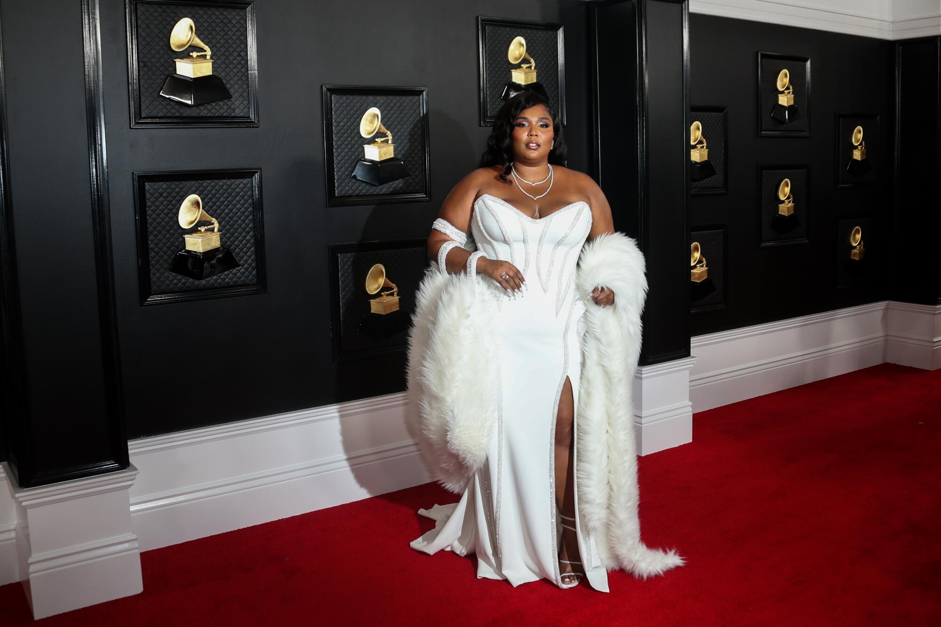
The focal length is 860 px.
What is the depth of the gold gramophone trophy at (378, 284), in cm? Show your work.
Edges: (375, 264), (387, 314)
Actual size ≈ 25.8 cm
Size in pixels = √((387 - 375)² + (314 - 264)²) = 51 px
Depth = focal length × actual size / size in pixels = 860 × 25.8 / 51 = 435.1 cm
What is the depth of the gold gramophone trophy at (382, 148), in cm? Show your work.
Edges: (375, 107), (375, 186)
Actual size ≈ 38.5 cm
Size in pixels = 186 - 107 = 79 px
Depth = focal length × actual size / size in pixels = 860 × 38.5 / 79 = 419.1 cm
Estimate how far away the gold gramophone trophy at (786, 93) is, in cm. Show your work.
Edges: (788, 69), (780, 123)
Actual size ≈ 37.5 cm
Size in pixels = √((788 - 780)² + (123 - 69)²) = 55 px
Depth = focal length × actual size / size in pixels = 860 × 37.5 / 55 = 586.4 cm
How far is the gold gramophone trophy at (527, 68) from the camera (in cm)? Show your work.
Edges: (519, 35), (519, 93)
Actual size ≈ 30.6 cm
Size in pixels = 93 - 35 = 58 px
Depth = focal length × actual size / size in pixels = 860 × 30.6 / 58 = 453.7 cm
